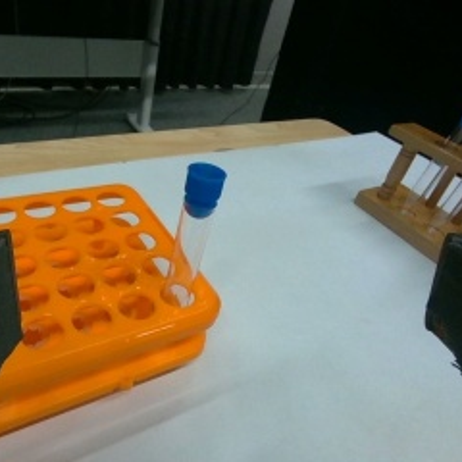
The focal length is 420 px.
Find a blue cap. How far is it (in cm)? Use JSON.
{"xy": [206, 176], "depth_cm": 17.1}
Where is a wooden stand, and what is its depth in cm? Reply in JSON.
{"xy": [382, 199], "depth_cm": 40.5}
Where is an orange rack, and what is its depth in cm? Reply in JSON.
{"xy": [110, 337], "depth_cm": 18.3}
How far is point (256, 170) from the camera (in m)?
0.444
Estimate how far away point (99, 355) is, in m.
0.181
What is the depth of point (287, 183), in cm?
43.2
